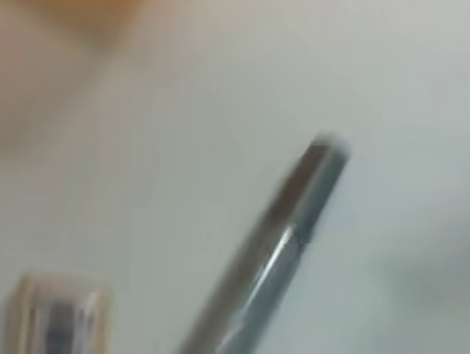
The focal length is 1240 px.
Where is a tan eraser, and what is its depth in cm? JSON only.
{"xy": [58, 326], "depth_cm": 29.7}
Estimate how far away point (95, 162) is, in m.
0.34
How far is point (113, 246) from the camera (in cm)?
32.6
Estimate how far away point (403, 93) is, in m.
0.38
